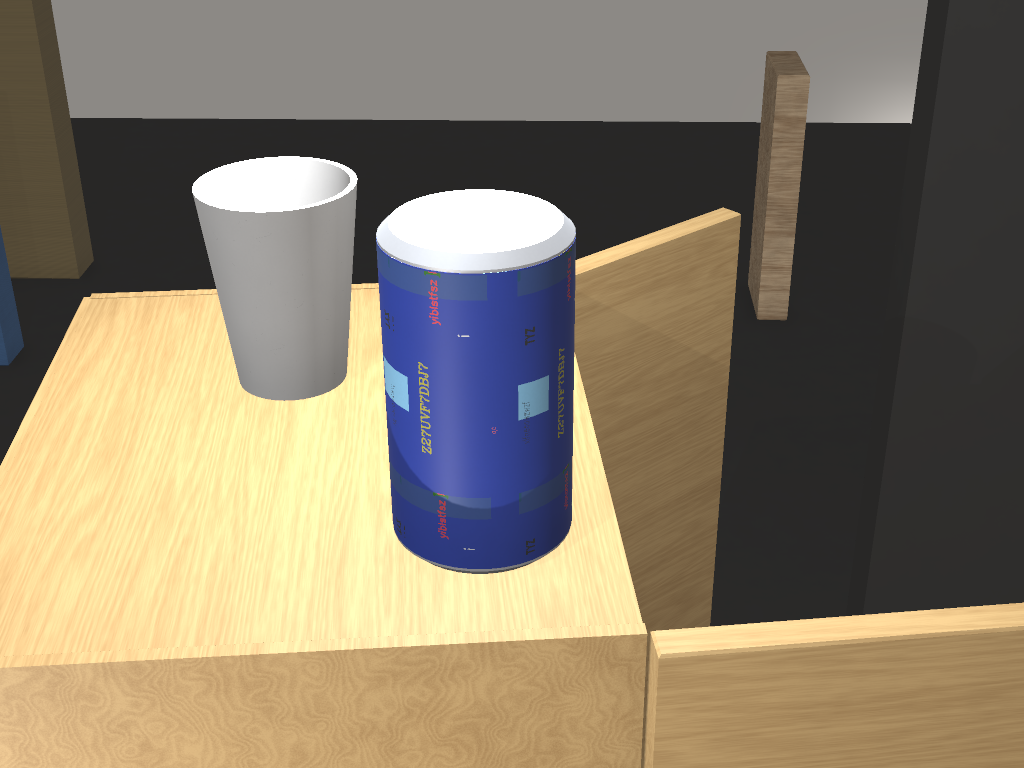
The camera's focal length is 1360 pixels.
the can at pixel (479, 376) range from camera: 44 centimeters.
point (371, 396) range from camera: 60 centimeters.
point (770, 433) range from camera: 307 centimeters.
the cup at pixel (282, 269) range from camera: 56 centimeters.
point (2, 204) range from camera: 377 centimeters.
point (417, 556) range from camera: 48 centimeters.
